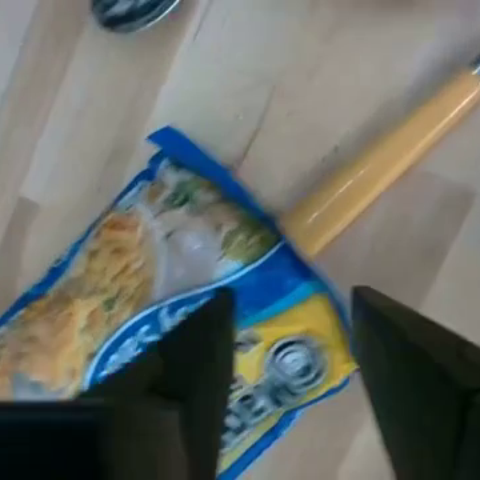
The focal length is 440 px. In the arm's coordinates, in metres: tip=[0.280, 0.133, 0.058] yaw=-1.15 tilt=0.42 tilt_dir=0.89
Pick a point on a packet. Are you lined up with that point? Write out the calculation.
Packet: at (182, 240)
Going straight down, the gripper lands at: (316, 294)
Gap right in the image ≈ -0.046 m
Gap up in the image ≈ 0.019 m
Image right, in the arm's axes = (cos(yaw), sin(yaw)) = (cos(-1.15), sin(-1.15)) = (0.408, -0.913)
Image up, in the arm's axes = (-sin(yaw), cos(yaw)) = (0.913, 0.408)
Move = gap right × image right + gap up × image up = -0.046 × (0.408, -0.913) + 0.019 × (0.913, 0.408) = (-0.001, 0.050) m
New position = tip + move = (0.280, 0.133) + (-0.001, 0.050) = (0.279, 0.183) m
Distance to move = √((-0.001)² + 0.050²) = 0.050 m
Lined up (within 0.02 m)? 0.050 ≥ 0.02, so no
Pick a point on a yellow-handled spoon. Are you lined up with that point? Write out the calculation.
Yellow-handled spoon: at (319, 219)
Going straight down, the gripper lands at: (316, 294)
Gap right in the image ≈ 0.000 m
Gap up in the image ≈ 0.026 m
Image right, in the arm's axes = (cos(yaw), sin(yaw)) = (cos(-1.15), sin(-1.15)) = (0.408, -0.913)
Image up, in the arm's axes = (-sin(yaw), cos(yaw)) = (0.913, 0.408)
Move = gap right × image right + gap up × image up = 0.000 × (0.408, -0.913) + 0.026 × (0.913, 0.408) = (0.024, 0.011) m
New position = tip + move = (0.280, 0.133) + (0.024, 0.011) = (0.304, 0.144) m
Distance to move = √(0.024² + 0.011²) = 0.026 m
Lined up (within 0.02 m)? 0.026 ≥ 0.02, so no
